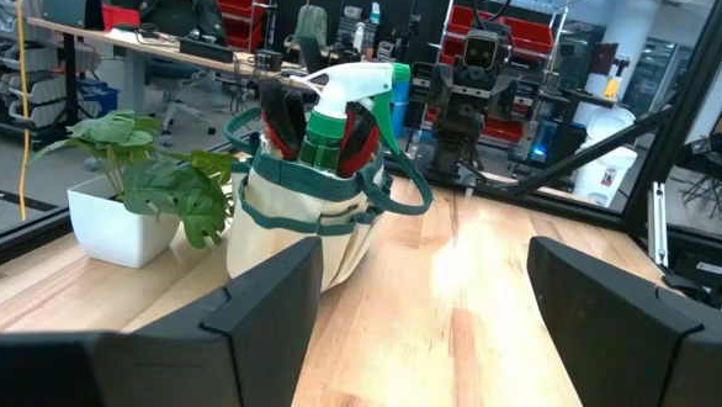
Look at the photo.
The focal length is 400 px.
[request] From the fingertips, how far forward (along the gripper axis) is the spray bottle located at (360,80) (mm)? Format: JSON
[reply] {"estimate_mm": 230}
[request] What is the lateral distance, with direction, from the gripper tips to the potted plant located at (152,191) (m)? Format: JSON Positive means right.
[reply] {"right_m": -0.200}
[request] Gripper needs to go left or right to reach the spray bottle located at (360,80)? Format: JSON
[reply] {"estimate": "left"}
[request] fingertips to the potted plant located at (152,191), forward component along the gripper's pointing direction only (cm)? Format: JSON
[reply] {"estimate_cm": 19.5}
